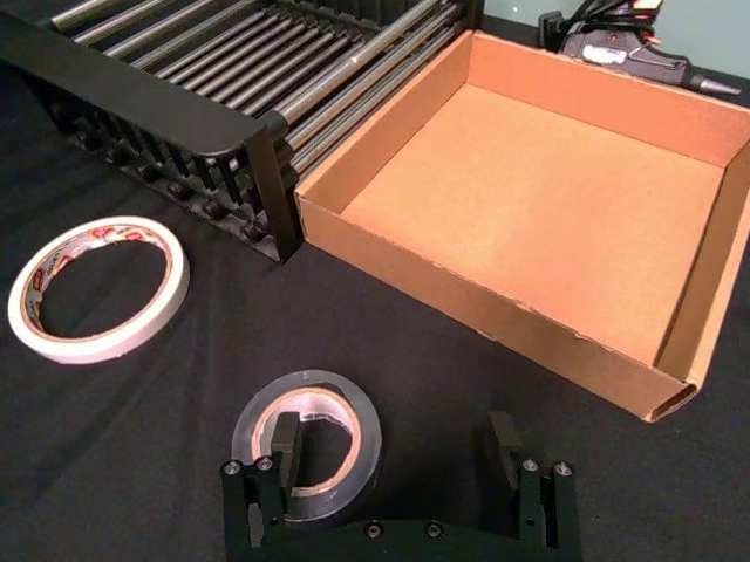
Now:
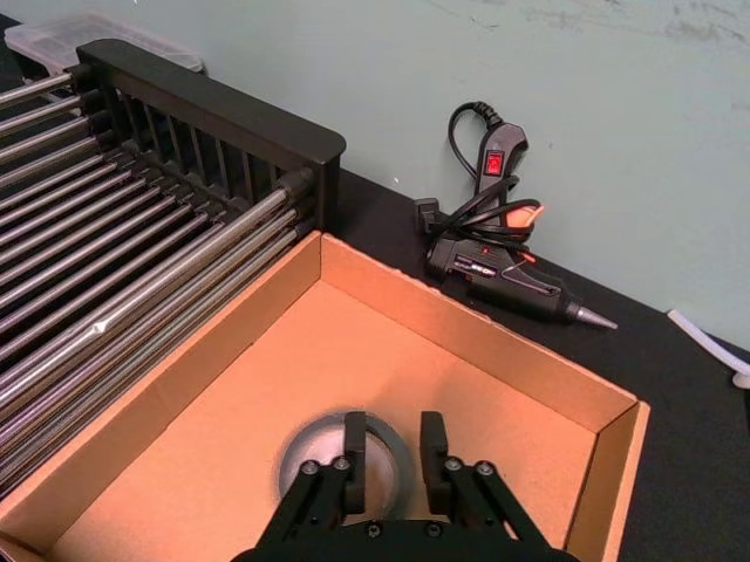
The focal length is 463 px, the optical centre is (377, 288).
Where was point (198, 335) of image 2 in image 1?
[399, 96]
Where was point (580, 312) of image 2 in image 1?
[704, 83]
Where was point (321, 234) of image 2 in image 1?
[473, 33]
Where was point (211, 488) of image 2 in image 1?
[420, 207]
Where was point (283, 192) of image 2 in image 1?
out of view
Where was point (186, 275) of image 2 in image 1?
[395, 38]
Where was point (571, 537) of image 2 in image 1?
[711, 220]
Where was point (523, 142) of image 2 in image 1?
out of view
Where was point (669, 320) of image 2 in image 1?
out of view
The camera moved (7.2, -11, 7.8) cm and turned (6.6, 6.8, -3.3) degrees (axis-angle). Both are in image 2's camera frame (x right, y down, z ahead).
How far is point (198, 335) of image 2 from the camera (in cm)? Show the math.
Same point in image 1: (399, 96)
Lens distortion: small
Without the rotation = (399, 96) rotated by (-6.6, -6.8, 3.3) degrees = (353, 156)
Disparity in y = 156 − 335 = -179 px
Pixels from centre = 156 − 288 = -132 px
Depth = (focal length × move down − pixels from centre × move ahead) / disparity = (463 × (-11) − (-132) × 7.8) / (-179) = (-5093 − (-1029.6)) / (-179) = -4063.4 / (-179) = 22.7 cm
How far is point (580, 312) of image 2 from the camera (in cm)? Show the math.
Same point in image 1: (704, 83)
Lens distortion: small
Without the rotation = (704, 83) rotated by (-6.6, -6.8, 3.3) degrees = (626, 171)
Disparity in y = 171 − 312 = -141 px
Pixels from centre = 171 − 288 = -117 px
Depth = (focal length × move down − pixels from centre × move ahead) / disparity = (463 × (-11) − (-117) × 7.8) / (-141) = (-5093 − (-912.6)) / (-141) = -4180.4 / (-141) = 29.6 cm
